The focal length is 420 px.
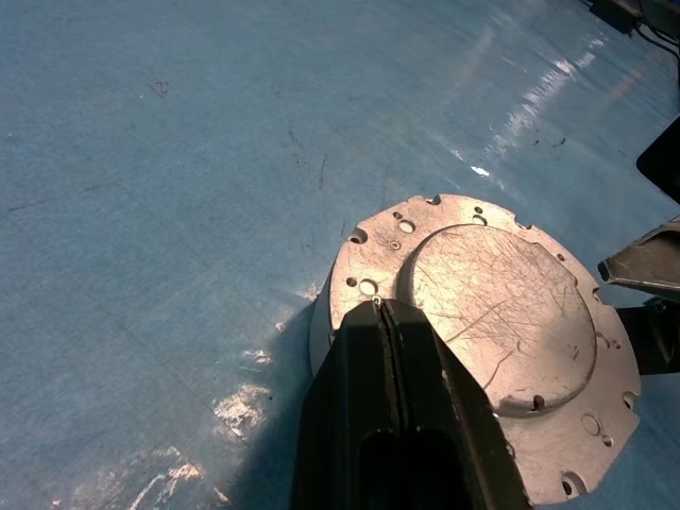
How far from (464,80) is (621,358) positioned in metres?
0.265

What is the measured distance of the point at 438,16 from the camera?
0.384 m

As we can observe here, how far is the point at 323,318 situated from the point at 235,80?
6.26 inches

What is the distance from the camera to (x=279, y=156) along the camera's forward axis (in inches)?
7.74

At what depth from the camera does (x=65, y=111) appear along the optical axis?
0.166m

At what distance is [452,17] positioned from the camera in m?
0.396

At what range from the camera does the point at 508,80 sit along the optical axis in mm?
360

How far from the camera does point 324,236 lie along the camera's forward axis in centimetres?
17.7

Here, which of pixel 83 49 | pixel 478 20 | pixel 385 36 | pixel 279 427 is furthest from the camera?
pixel 478 20

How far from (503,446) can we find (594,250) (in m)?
0.237

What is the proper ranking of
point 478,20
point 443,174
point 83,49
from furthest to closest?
point 478,20 > point 443,174 > point 83,49

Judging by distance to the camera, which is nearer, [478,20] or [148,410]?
[148,410]

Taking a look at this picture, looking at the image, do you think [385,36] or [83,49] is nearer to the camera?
[83,49]

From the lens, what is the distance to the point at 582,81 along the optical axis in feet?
1.417

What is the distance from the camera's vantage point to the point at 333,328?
105mm

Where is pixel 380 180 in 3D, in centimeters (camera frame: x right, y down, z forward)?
(2.1, -4.0, 21.5)

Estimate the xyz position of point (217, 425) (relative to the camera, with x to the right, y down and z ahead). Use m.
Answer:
(-0.035, 0.048, 0.120)

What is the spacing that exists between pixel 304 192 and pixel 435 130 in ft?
0.395

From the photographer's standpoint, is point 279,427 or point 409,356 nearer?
point 409,356

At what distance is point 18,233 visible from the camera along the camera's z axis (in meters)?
0.131

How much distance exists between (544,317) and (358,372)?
0.073m

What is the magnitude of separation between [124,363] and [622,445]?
0.137 meters

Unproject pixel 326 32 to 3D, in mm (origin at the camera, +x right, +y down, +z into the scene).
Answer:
(-9, -157, 288)
